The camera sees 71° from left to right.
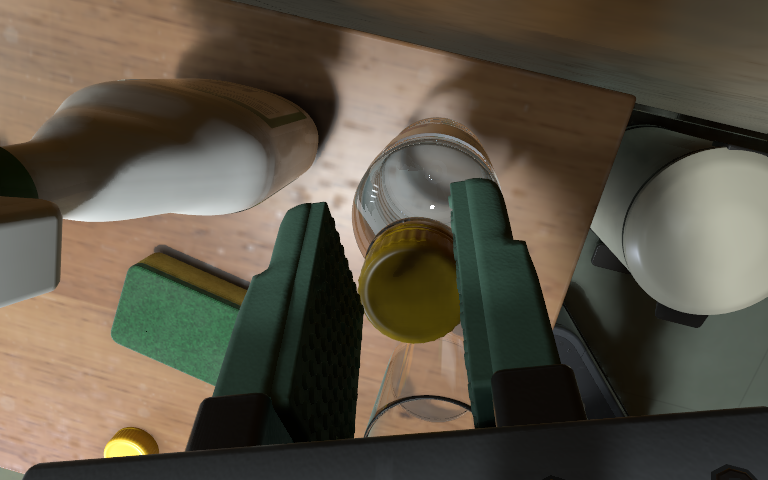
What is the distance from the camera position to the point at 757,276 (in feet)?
2.491

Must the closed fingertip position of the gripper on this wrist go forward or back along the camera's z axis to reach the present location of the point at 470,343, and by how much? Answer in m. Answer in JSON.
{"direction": "back", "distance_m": 0.048}

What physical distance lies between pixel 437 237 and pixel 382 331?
30 mm

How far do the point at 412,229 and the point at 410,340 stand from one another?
3.1cm

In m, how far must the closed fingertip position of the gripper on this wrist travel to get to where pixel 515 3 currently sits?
0.098

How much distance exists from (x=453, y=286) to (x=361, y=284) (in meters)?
0.025

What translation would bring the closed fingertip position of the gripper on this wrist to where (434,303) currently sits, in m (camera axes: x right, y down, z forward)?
(0.009, 0.014, 0.014)

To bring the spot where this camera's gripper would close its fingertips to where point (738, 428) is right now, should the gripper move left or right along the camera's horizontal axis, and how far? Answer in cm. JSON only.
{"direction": "right", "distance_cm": 3.4}

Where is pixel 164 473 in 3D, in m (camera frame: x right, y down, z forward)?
(-0.028, 0.030, 0.069)

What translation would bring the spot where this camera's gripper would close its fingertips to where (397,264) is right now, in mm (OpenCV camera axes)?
(-1, 3, 12)

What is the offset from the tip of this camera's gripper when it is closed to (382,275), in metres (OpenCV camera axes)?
(-0.005, 0.006, 0.014)

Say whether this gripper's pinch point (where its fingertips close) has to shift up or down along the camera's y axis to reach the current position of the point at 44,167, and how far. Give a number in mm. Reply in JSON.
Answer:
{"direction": "up", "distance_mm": 26}

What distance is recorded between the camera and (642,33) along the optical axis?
0.174 m

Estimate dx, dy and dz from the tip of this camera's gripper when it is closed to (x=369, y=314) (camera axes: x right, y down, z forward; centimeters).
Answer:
(-0.8, 1.7, 1.7)

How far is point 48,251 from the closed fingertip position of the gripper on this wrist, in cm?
8.9

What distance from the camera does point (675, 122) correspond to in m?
1.068

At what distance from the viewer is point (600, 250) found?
3.662ft

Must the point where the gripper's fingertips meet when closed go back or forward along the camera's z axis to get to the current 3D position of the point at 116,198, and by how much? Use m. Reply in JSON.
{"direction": "forward", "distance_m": 0.067}

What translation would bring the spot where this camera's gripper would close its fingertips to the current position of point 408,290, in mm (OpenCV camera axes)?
(2, 10, 14)

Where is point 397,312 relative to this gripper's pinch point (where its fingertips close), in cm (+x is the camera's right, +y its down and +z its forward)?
(-0.1, 1.7, 1.6)
